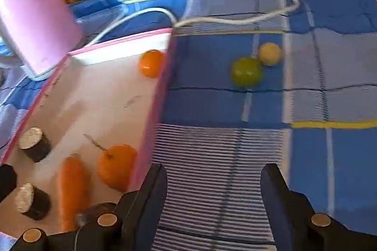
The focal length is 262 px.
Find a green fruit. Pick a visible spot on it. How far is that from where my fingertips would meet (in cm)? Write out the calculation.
Where the fingertips would meet: pixel (215, 170), depth ≈ 12.9 cm
Green fruit: pixel (246, 70), depth ≈ 26.3 cm
Forward = object depth − fingertip depth = 26.3 − 12.9 = 13.4 cm
Right of the fingertips ≈ 3.3 cm
Down from the fingertips ≈ -6.5 cm
Straight-line distance = √(forward² + right² + down²) = √(13.4² + 3.3² + (-6.5)²) = 15.3 cm
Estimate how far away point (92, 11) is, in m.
0.538
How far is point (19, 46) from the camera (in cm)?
35.9
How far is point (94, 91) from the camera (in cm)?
33.2
